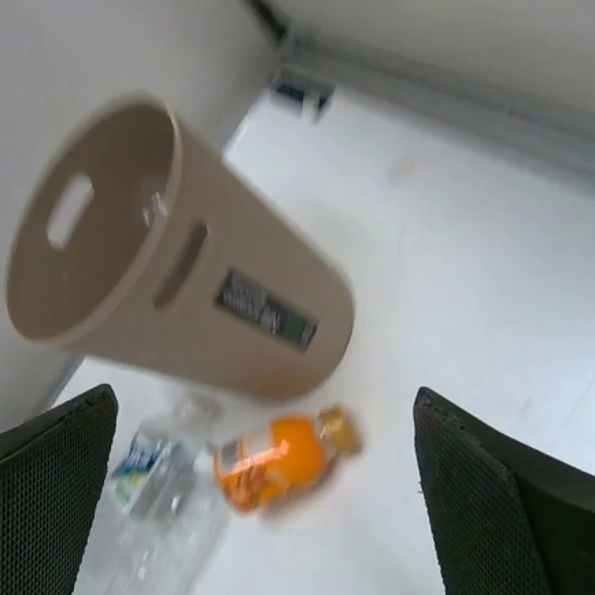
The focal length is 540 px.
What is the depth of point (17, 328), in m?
0.384
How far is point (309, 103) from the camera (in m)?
0.661
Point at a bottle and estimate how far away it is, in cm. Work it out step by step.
Location: (281, 458)
Edges: (221, 487), (352, 425)
Size in pixels = √((352 - 221)² + (487 - 425)²) = 145 px
True size ≈ 12.2 cm
Distance = focal length · true size / size in pixels = 540 · 12.2 / 145 = 45.4 cm
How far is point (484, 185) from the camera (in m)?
0.482
